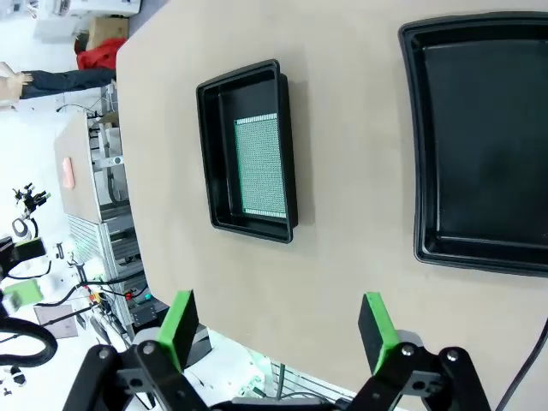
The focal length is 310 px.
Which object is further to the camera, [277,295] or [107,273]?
[107,273]

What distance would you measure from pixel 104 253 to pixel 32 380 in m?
2.098

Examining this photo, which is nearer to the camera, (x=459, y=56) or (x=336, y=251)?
(x=459, y=56)

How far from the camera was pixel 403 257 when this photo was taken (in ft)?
0.877

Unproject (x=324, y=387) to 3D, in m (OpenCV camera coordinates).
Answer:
(0.109, 0.368, 0.570)

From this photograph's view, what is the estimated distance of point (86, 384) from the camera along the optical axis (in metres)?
0.071

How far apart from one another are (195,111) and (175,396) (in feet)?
1.350

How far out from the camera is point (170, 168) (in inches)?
19.57

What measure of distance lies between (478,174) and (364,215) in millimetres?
116

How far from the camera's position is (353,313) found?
0.320 metres

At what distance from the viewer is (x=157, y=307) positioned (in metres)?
1.690

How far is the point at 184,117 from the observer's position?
441 millimetres

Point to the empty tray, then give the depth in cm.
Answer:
(483, 145), 19.7 cm

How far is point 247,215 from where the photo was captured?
0.396 meters

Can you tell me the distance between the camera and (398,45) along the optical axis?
0.730ft

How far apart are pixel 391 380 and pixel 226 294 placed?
0.415 meters

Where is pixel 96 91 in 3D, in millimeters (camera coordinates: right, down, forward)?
(-1919, -1326, 2741)

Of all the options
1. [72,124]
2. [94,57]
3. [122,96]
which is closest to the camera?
[122,96]

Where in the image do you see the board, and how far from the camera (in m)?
(259, 167), 0.360 m
